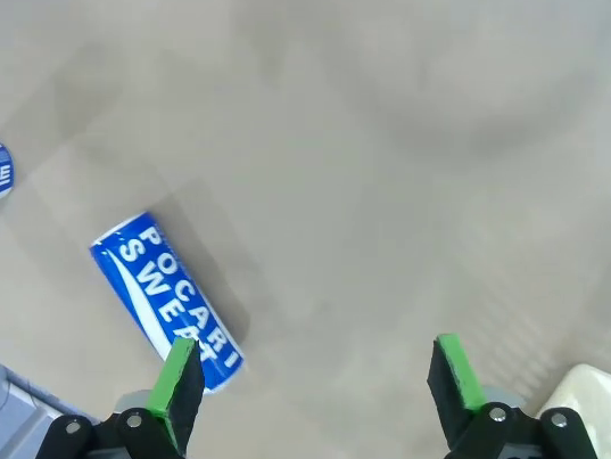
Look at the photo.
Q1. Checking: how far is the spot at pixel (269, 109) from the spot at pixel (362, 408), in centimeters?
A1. About 24.7 centimeters

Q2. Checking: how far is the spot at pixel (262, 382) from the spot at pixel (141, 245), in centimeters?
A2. About 15.0 centimeters

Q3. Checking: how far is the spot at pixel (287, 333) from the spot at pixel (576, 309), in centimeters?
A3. About 24.0 centimeters

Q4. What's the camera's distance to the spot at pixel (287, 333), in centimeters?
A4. About 30.5 centimeters

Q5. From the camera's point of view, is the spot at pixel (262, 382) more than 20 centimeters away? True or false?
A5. True

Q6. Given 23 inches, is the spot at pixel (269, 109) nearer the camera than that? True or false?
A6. True

